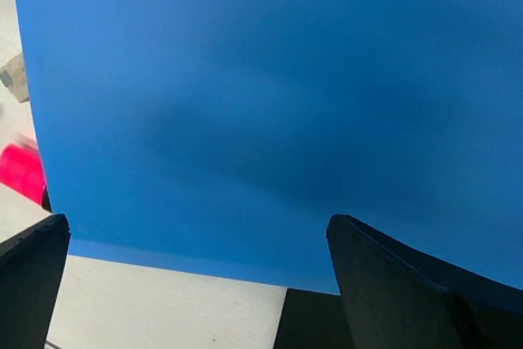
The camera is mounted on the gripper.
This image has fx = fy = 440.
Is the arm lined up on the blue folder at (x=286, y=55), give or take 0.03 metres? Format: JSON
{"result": false}

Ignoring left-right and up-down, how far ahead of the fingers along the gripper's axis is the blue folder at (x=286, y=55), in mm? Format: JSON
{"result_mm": 57}

